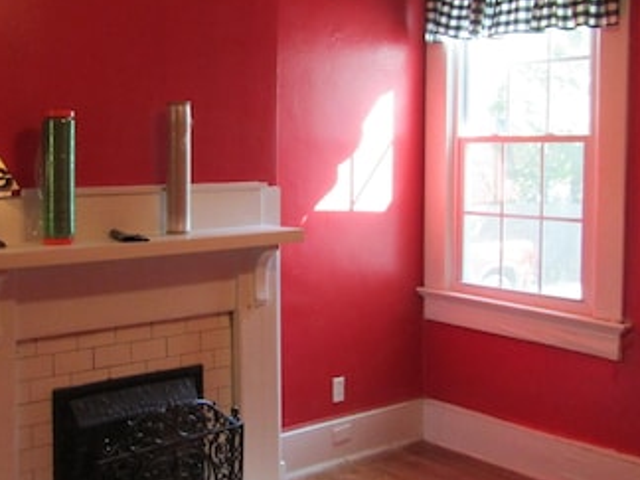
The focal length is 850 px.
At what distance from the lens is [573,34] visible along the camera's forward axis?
3.64 m

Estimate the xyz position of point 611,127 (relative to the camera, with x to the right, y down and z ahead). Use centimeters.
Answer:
(116, -46, 352)

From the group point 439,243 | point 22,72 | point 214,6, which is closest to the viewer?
point 22,72

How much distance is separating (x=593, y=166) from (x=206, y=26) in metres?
1.71

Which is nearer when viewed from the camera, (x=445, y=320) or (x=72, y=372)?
(x=72, y=372)

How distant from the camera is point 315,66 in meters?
3.67

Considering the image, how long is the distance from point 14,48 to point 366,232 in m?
1.94

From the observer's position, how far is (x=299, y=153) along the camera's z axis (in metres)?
3.66

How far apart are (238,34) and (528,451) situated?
7.33 feet

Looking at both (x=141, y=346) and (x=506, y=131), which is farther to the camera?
(x=506, y=131)

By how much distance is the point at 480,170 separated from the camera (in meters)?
4.02

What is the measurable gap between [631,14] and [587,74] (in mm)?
289

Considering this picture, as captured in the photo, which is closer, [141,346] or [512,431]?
[141,346]

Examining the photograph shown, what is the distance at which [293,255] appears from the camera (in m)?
3.69

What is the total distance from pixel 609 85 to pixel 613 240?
0.62 metres

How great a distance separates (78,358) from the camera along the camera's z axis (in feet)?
8.84

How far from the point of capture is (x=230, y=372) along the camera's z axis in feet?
10.2

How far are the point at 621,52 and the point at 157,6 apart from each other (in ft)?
6.07

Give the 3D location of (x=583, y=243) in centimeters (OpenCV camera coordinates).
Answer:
(109, 1, 367)

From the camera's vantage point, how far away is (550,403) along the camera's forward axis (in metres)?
3.84

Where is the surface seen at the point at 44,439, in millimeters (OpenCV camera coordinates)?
(-865, 626, 2611)

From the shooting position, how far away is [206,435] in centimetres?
284

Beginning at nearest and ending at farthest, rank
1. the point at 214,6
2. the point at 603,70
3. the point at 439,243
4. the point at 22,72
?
the point at 22,72 < the point at 214,6 < the point at 603,70 < the point at 439,243
